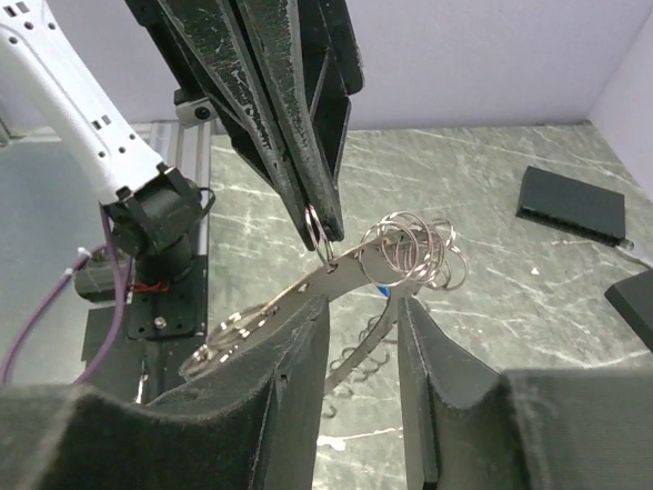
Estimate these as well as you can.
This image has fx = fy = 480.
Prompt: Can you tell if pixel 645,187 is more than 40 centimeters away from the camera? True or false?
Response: True

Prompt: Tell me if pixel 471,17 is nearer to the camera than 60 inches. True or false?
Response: True

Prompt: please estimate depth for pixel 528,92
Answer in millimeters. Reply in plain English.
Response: The range from the camera to pixel 528,92 is 841 millimeters.

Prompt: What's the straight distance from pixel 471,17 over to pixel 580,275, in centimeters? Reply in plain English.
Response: Pixel 471,17 and pixel 580,275 are 42.1 centimeters apart.

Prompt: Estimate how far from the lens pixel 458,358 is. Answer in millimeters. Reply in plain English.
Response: From where the picture was taken, pixel 458,358 is about 91 millimeters away.

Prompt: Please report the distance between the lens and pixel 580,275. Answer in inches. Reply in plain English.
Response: Pixel 580,275 sits 25.1 inches from the camera.

